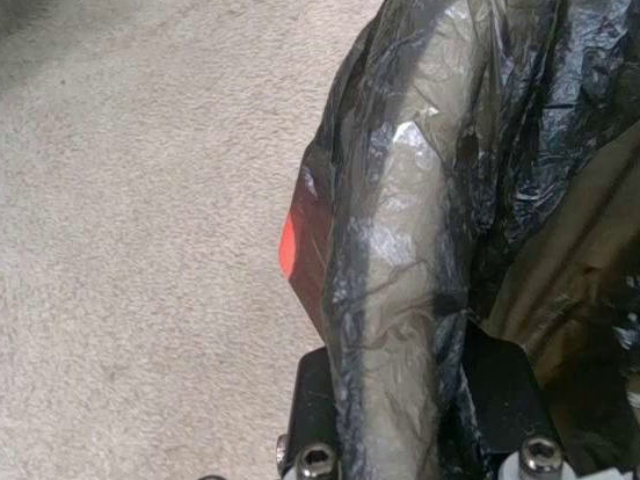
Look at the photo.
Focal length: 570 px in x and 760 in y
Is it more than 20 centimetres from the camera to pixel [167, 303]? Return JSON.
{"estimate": true}
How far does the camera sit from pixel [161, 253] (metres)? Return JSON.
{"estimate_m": 0.410}
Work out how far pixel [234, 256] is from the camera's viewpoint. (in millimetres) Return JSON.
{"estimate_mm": 402}
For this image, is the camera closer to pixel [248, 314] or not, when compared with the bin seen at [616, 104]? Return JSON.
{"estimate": false}
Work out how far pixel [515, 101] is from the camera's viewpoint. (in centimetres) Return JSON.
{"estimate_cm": 12.3}
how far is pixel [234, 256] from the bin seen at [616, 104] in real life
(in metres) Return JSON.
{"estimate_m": 0.300}
